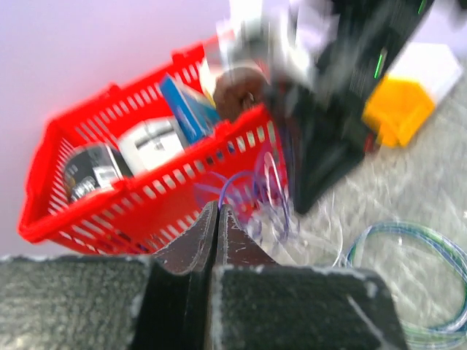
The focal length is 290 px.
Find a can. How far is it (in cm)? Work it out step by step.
Position in the image: (95, 165)
Edges: (64, 179), (122, 158)
Size in pixels = √((122 − 64)² + (179 − 158)²) = 62 px
True size ≈ 8.5 cm
Distance = focal length × true size / size in pixels = 290 × 8.5 / 62 = 39.8 cm
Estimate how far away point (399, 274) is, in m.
0.41
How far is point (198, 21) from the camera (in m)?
0.71
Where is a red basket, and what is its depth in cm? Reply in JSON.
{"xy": [135, 218], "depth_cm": 41.6}
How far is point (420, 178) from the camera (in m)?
0.49
